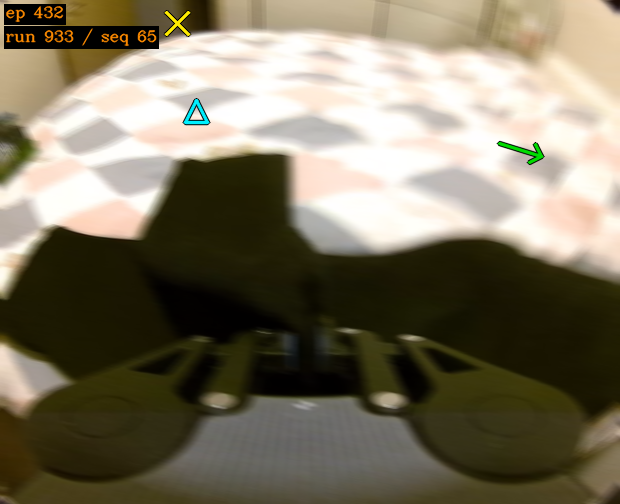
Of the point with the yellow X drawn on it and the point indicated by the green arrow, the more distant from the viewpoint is the point with the yellow X drawn on it.
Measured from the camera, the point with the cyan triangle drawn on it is 0.443m away.
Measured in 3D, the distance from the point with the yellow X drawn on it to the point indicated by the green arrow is 3.392m.
